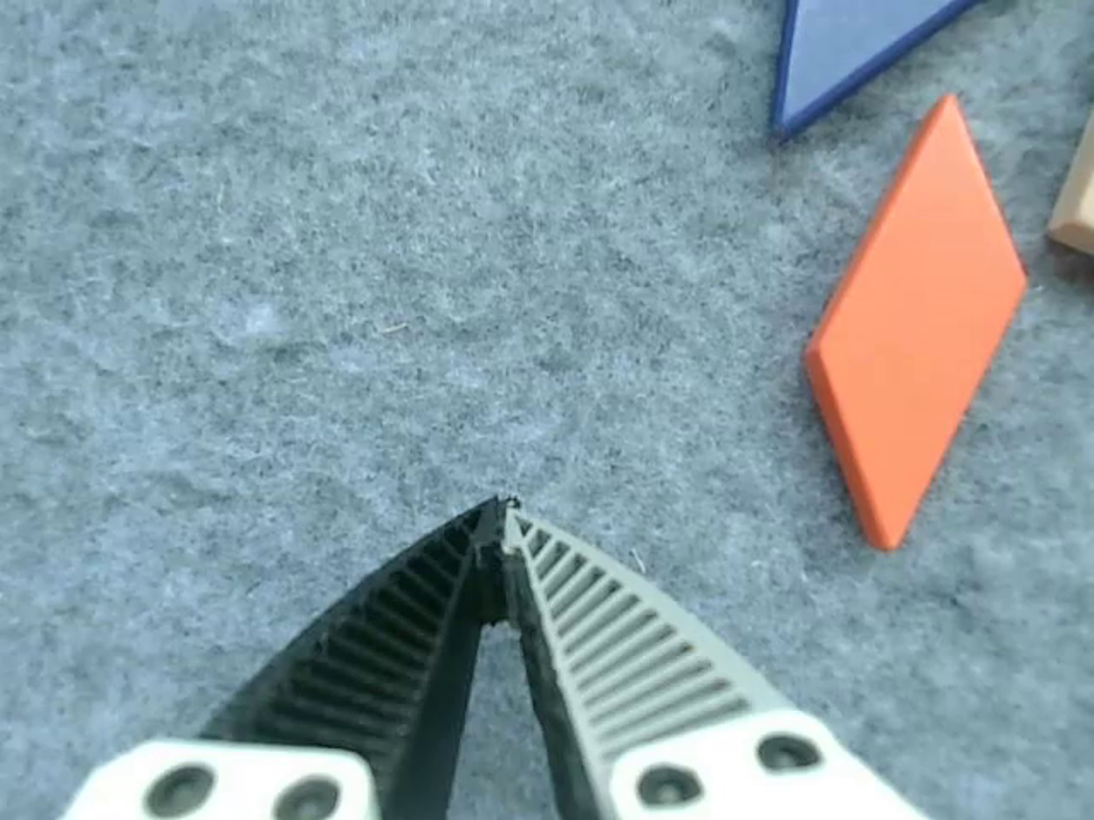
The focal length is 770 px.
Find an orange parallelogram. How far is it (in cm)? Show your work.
Location: (918, 327)
Endpoints: (839, 284), (990, 359)
Size in pixels = sqrt((990 - 839)^2 + (359 - 284)^2) = 169 px
Real size ≈ 2.6 cm
Depth = focal length * real size / size in pixels = 770 * 2.6 / 169 = 11.8 cm
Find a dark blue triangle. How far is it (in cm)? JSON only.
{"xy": [850, 41], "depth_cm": 12.7}
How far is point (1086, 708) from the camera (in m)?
0.124
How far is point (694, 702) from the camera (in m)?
0.082
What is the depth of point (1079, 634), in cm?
12.5
